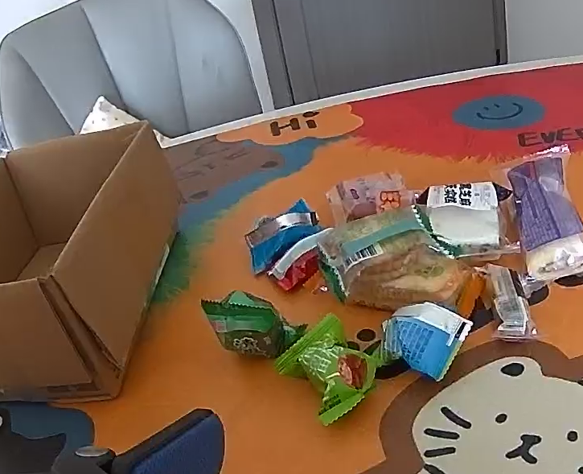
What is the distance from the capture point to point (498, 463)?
25.8cm

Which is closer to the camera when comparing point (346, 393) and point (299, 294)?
point (346, 393)

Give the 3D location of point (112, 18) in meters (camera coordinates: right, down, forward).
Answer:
(-0.346, -0.402, 1.039)

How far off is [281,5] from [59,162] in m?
1.628

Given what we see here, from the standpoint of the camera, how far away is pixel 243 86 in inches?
42.46

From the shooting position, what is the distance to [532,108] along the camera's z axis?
56.7cm

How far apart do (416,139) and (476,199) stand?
0.174 m

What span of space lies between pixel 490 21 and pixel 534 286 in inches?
75.75

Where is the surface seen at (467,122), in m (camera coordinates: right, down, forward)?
(0.170, -0.114, 0.565)

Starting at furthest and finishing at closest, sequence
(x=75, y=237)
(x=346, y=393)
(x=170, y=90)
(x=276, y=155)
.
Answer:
(x=170, y=90) → (x=276, y=155) → (x=75, y=237) → (x=346, y=393)

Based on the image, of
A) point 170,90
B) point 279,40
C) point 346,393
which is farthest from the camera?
point 279,40

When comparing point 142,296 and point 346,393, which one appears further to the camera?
point 142,296

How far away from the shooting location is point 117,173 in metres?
0.395

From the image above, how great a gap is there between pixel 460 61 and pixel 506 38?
192mm

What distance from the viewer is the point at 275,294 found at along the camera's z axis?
1.338 feet

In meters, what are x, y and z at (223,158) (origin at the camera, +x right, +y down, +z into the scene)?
(-0.071, -0.081, 0.619)

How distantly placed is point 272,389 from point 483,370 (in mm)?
119

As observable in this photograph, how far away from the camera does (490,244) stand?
0.371m

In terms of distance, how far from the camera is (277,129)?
2.130 ft

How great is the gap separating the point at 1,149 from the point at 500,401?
6.130ft

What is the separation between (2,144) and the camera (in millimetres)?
1788

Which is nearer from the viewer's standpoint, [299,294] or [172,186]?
[299,294]

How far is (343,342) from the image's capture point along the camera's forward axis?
32.7 cm
